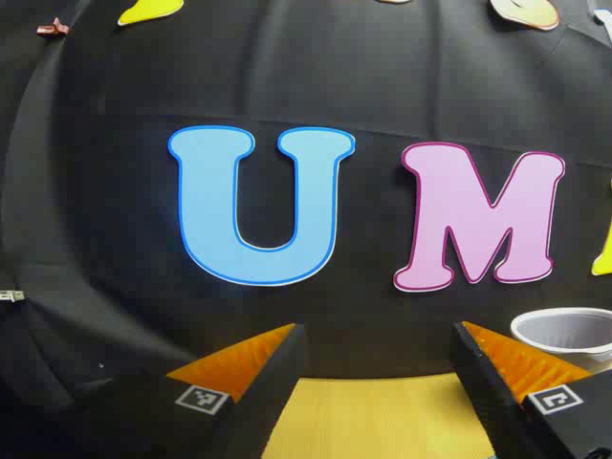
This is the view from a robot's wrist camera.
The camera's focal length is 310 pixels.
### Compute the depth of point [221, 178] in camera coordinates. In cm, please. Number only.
32.4

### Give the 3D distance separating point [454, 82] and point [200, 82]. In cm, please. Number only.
30.3

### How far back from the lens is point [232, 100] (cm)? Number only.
31.4

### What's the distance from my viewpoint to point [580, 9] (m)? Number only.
0.222

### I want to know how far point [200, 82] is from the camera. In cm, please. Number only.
31.7

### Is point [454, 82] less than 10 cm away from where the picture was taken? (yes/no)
no

